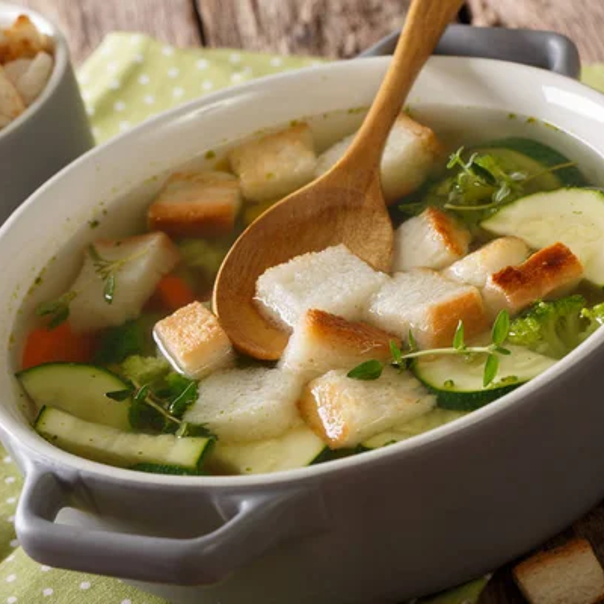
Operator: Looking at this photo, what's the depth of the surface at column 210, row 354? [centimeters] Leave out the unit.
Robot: 44
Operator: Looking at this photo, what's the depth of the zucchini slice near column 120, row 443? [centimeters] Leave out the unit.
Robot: 42
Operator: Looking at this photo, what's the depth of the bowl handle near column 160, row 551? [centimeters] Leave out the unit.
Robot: 36
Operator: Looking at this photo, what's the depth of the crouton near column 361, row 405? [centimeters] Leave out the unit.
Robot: 41
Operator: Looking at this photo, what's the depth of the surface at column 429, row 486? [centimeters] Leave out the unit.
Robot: 37
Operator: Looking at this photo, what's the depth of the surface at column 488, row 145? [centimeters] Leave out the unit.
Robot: 49
